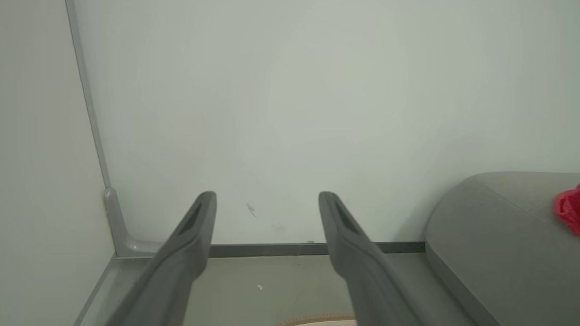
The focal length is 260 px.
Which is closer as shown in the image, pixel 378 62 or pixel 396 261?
pixel 378 62

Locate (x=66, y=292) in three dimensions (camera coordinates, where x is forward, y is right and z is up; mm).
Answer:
(421, -398, -233)

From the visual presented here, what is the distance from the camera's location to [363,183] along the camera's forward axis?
0.708 meters

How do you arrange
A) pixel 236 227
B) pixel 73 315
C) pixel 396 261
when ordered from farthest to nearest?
pixel 396 261 > pixel 236 227 > pixel 73 315

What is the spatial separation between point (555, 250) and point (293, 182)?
517 millimetres

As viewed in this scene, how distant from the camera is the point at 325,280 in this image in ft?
2.348

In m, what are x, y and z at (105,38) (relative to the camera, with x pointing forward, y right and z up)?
(0.450, -0.341, 0.232)

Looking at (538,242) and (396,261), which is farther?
(396,261)

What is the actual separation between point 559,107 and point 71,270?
1.175m

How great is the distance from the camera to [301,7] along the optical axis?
49.1cm

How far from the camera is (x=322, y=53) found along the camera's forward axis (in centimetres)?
53.7

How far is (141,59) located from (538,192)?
859 mm

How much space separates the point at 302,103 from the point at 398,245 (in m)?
0.571

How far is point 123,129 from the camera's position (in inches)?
20.81

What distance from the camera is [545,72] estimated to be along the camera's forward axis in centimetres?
63.0

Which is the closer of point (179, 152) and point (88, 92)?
point (88, 92)

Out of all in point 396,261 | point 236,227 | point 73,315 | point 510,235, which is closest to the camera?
point 73,315

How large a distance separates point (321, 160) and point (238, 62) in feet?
0.986

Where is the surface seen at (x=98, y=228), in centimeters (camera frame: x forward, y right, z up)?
(52.7, -41.2, -14.2)

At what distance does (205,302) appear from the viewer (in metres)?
0.603

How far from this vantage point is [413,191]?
0.748 metres

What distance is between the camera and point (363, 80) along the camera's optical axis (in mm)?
578

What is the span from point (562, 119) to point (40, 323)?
47.94 inches
